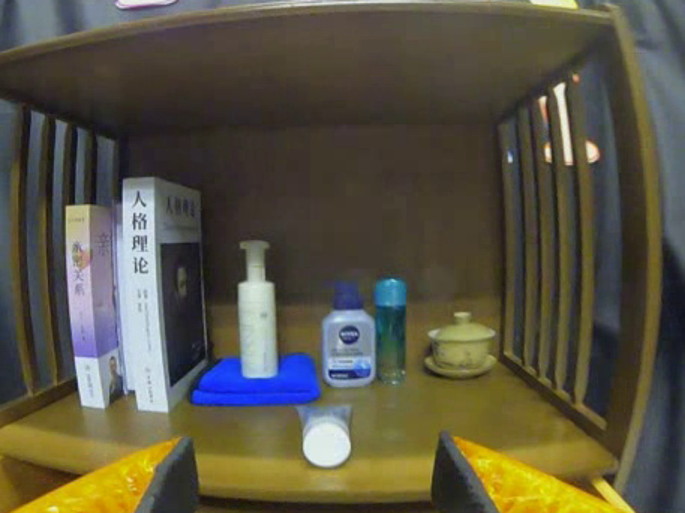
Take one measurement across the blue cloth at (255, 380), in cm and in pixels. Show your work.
Physical span ~ 12.9 cm
Edges: (196, 383), (316, 378)
Span in the image = sqrt((316 - 196)**2 + (383 - 378)**2) = 120 px
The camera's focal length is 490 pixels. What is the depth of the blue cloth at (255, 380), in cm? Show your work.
Depth = focal length * physical span / span in the image = 490 * 12.9 / 120 = 52.7 cm
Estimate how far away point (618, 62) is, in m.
0.300
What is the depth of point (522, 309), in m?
0.576
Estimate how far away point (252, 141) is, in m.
0.652
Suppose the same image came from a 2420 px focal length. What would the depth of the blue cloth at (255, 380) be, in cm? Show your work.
Depth = focal length * physical span / span in the image = 2420 * 12.9 / 120 = 260.1 cm
